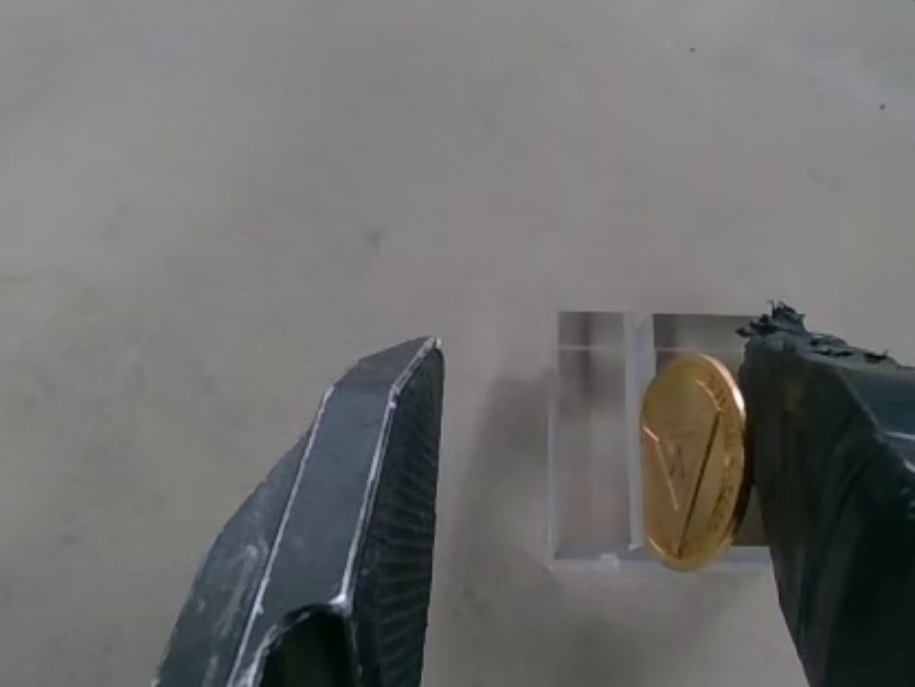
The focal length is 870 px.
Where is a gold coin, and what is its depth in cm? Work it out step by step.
Pixel: (692, 404)
Edge pixels: (693, 356), (693, 569)
Apparent span = 569 − 356 = 213 px
Physical span ≈ 2.4 cm
Depth = focal length × physical span / apparent span = 870 × 2.4 / 213 = 9.8 cm
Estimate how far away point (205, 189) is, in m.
0.141
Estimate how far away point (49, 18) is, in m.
0.160
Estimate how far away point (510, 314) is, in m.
0.132
